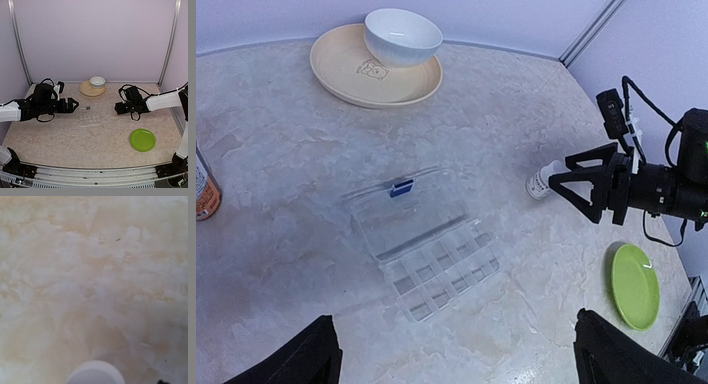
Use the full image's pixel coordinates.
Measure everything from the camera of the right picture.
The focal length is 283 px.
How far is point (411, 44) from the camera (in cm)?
40.7
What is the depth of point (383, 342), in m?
0.23
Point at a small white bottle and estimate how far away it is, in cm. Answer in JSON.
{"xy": [540, 182], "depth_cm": 37.0}
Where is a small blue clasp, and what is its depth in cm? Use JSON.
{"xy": [401, 189], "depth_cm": 30.4}
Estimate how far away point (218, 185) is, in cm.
21.3
